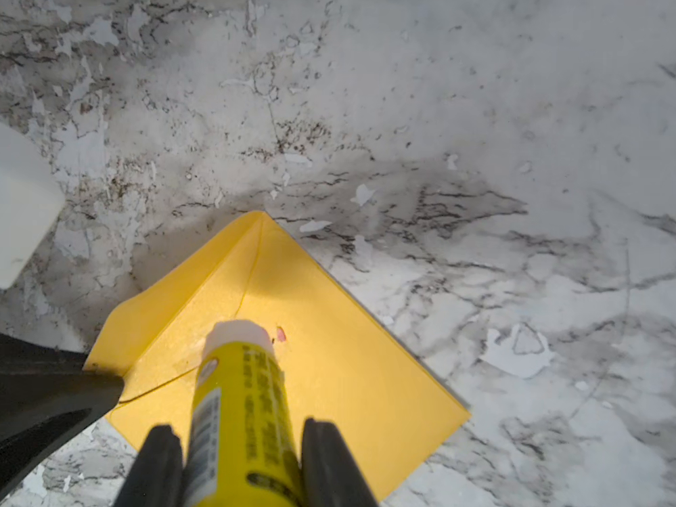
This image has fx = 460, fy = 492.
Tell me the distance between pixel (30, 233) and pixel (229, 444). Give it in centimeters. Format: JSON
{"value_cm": 6.2}
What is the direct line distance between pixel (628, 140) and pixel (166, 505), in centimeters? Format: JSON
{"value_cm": 19.3}
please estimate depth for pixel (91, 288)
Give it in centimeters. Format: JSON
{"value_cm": 17.9}
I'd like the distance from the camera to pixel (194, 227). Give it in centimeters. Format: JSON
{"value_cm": 17.9}
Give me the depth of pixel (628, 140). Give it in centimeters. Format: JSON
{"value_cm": 19.1}
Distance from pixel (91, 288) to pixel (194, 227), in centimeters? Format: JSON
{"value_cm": 5.2}
